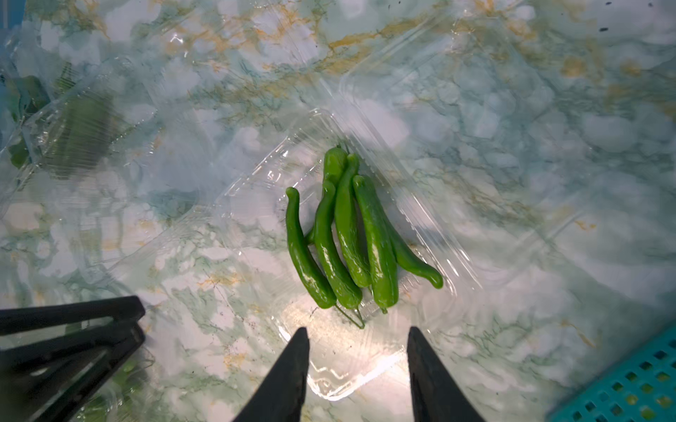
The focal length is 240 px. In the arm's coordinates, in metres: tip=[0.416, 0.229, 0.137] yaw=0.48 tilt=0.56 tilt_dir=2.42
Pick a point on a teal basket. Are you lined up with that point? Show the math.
Teal basket: at (623, 393)
Spot straight below the gripper: (376, 283)
Gap right in the image ≈ 0.156 m
Gap up in the image ≈ -0.058 m
Image right, in the arm's axes = (cos(yaw), sin(yaw)) = (cos(0.48), sin(0.48)) = (0.887, 0.462)
Image up, in the arm's axes = (-sin(yaw), cos(yaw)) = (-0.462, 0.887)
Move = gap right · image right + gap up · image up = 0.156 · (0.887, 0.462) + (-0.058) · (-0.462, 0.887) = (0.165, 0.021) m
Goal = tip + move = (0.416, 0.229) + (0.165, 0.021) = (0.581, 0.250) m
Length of the move = √(0.165² + 0.021²) = 0.166 m
Lined up (within 0.02 m)? 0.166 ≥ 0.02, so no
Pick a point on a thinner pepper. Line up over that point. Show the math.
Thinner pepper: at (346, 207)
Spot straight below the gripper: (376, 283)
Gap right in the image ≈ -0.024 m
Gap up in the image ≈ 0.055 m
Image right, in the arm's axes = (cos(yaw), sin(yaw)) = (cos(0.48), sin(0.48)) = (0.887, 0.462)
Image up, in the arm's axes = (-sin(yaw), cos(yaw)) = (-0.462, 0.887)
Move = gap right · image right + gap up · image up = -0.024 · (0.887, 0.462) + 0.055 · (-0.462, 0.887) = (-0.047, 0.038) m
Goal = tip + move = (0.416, 0.229) + (-0.047, 0.038) = (0.369, 0.267) m
Length of the move = √((-0.047)² + 0.038²) = 0.060 m
Lined up before the move (within 0.02 m)? 0.060 ≥ 0.02, so no
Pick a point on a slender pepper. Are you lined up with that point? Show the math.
Slender pepper: at (318, 286)
Spot straight below the gripper: (376, 283)
Gap right in the image ≈ -0.050 m
Gap up in the image ≈ -0.008 m
Image right, in the arm's axes = (cos(yaw), sin(yaw)) = (cos(0.48), sin(0.48)) = (0.887, 0.462)
Image up, in the arm's axes = (-sin(yaw), cos(yaw)) = (-0.462, 0.887)
Move = gap right · image right + gap up · image up = -0.050 · (0.887, 0.462) + (-0.008) · (-0.462, 0.887) = (-0.041, -0.030) m
Goal = tip + move = (0.416, 0.229) + (-0.041, -0.030) = (0.375, 0.199) m
Length of the move = √((-0.041)² + (-0.030)²) = 0.051 m
Lined up (within 0.02 m)? 0.051 ≥ 0.02, so no
